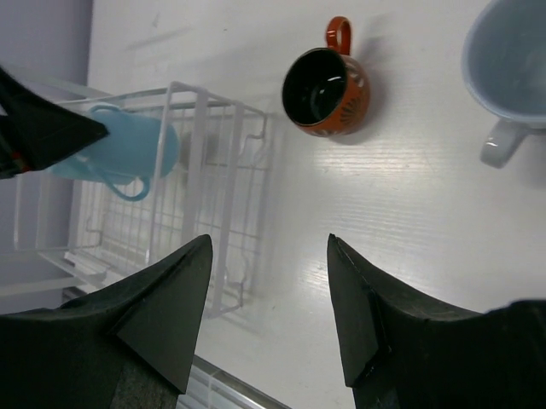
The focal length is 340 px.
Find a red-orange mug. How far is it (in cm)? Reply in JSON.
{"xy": [327, 85], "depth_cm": 34.9}
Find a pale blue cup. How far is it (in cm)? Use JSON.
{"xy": [122, 158], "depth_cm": 40.3}
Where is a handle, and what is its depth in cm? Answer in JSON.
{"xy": [338, 31], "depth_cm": 30.3}
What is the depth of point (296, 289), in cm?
38.8
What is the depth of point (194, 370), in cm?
48.7
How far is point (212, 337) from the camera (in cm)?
47.1
